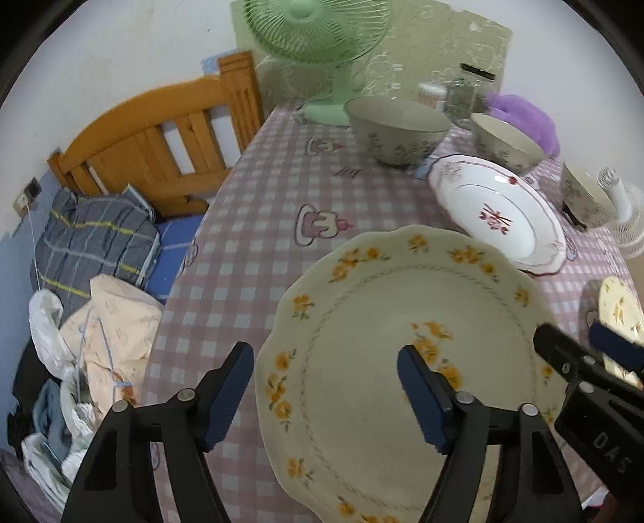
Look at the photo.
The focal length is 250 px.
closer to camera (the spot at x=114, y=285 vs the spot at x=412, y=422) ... spot at x=412, y=422
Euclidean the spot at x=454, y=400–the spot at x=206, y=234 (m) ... 0.243
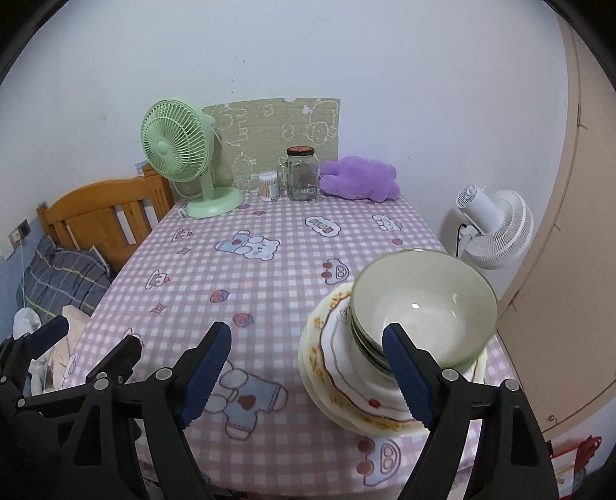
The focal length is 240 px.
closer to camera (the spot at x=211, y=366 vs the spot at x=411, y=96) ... spot at x=211, y=366
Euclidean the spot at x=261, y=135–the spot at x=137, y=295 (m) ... 0.534
